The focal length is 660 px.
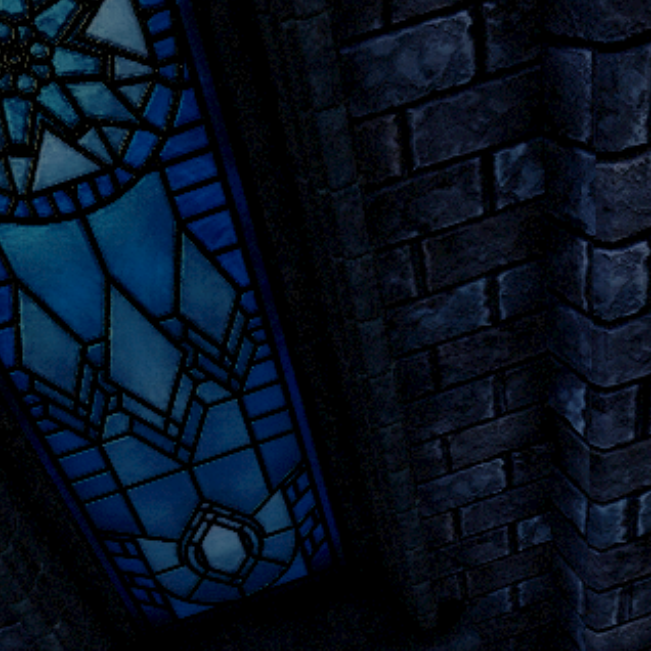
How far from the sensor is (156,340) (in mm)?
2135

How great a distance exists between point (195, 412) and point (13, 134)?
1.08 metres

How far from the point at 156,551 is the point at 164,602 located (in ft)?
1.02

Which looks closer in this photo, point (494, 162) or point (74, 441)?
point (494, 162)

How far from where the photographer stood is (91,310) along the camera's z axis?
2.02 meters

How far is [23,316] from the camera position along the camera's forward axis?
1958 millimetres

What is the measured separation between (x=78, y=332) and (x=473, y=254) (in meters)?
1.26

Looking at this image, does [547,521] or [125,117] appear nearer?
[125,117]

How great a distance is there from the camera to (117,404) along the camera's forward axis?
219 cm

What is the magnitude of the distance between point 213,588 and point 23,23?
2216mm

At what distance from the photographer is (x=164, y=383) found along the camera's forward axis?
87.2 inches

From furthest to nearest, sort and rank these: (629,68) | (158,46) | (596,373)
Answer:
(596,373) > (158,46) > (629,68)

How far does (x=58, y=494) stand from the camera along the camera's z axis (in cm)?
227

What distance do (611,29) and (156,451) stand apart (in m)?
1.82

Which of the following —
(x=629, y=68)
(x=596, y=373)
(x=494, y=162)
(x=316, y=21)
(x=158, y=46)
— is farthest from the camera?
(x=596, y=373)

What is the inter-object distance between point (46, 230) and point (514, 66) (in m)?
1.37

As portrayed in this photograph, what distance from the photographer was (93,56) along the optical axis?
1726 mm

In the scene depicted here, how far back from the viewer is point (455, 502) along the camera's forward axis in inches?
100

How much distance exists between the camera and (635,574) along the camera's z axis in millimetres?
2599

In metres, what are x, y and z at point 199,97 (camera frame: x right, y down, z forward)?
(-0.37, -0.63, 1.86)

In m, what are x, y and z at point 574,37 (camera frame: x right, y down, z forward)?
(0.57, -0.67, 1.72)

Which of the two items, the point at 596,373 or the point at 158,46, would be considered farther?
the point at 596,373

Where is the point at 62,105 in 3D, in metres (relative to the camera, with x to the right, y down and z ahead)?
(-0.72, -0.59, 1.75)
